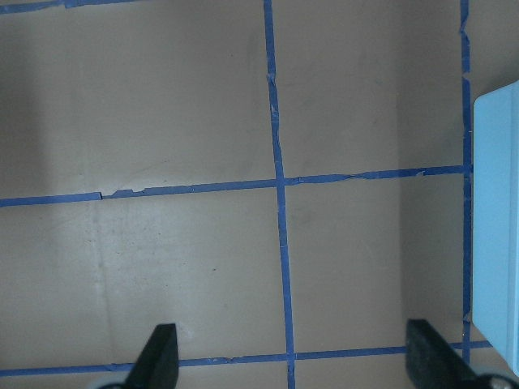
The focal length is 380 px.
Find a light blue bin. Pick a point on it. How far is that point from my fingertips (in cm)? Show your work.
Where the fingertips would meet: pixel (288, 330), depth ≈ 16.0 cm
Light blue bin: pixel (496, 109), depth ≈ 42.5 cm
Ahead = object depth − fingertip depth = 42.5 − 16.0 = 26.5 cm
Right of the fingertips ≈ 25.4 cm
Down from the fingertips ≈ -15.4 cm
Distance = √(ahead² + right² + down²) = √(26.5² + 25.4² + (-15.4)²) = 39.8 cm
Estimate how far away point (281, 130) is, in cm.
47.5
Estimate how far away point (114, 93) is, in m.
0.471
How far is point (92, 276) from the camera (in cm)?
50.4
